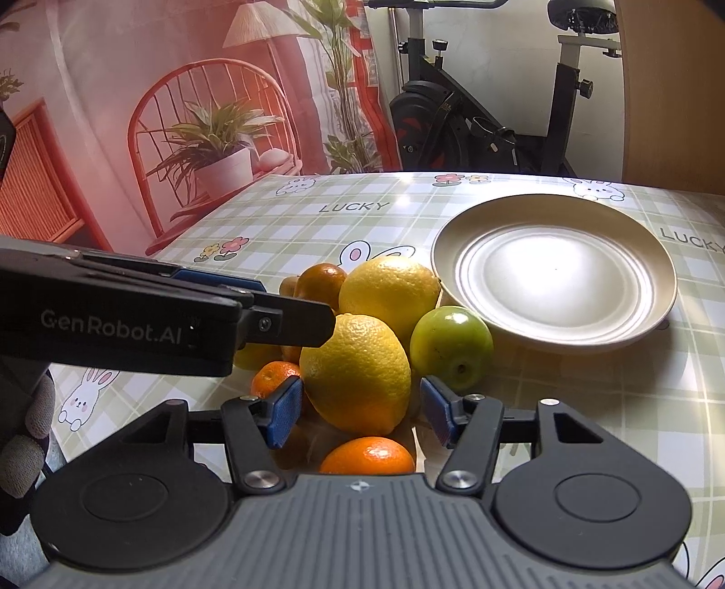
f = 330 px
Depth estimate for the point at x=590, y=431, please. The point at x=590, y=431 sits about 65 millimetres away.
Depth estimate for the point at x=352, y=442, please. The point at x=352, y=442 sits about 138 millimetres away.
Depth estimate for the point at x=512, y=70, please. The point at x=512, y=70 sits about 956 millimetres away.
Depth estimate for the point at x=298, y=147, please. The point at x=298, y=147 sits about 796 millimetres away.
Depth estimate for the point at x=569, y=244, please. The point at x=569, y=244 sits about 243 millimetres away.
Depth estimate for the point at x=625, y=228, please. The point at x=625, y=228 sits about 217 millimetres away.
